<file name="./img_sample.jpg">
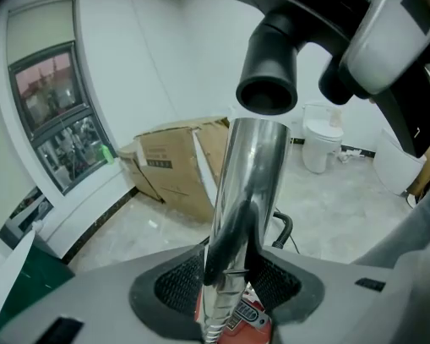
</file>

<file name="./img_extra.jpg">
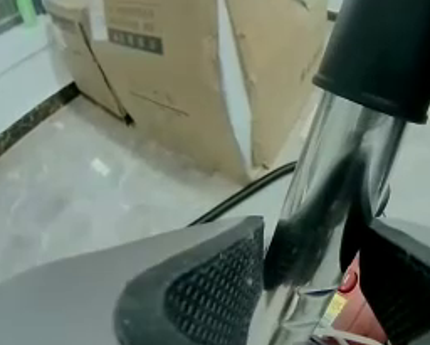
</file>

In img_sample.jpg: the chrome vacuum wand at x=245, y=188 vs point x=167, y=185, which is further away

Farther: point x=167, y=185

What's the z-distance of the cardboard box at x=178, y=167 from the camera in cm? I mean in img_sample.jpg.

About 62.0 centimetres.

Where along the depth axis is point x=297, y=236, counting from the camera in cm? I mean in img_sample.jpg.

The depth is 65.5 centimetres.

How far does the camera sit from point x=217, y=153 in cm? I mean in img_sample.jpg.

Approximately 63.5 centimetres.

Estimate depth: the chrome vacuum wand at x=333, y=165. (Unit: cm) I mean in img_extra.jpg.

About 7.9 centimetres from the camera.

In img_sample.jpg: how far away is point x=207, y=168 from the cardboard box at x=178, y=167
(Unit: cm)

Roughly 14.7 centimetres.

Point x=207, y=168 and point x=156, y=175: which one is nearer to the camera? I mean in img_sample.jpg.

That's point x=207, y=168.

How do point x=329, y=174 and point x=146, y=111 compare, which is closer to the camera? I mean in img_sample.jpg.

Should be point x=329, y=174.

